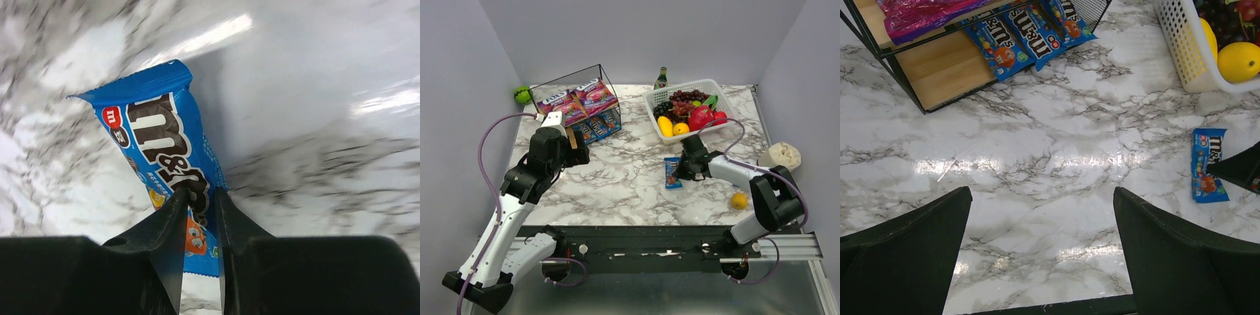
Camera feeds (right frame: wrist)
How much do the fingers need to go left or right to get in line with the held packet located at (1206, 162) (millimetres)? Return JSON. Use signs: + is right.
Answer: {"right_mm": 282}
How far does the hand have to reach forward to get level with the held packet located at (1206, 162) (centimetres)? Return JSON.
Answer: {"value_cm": 20.7}
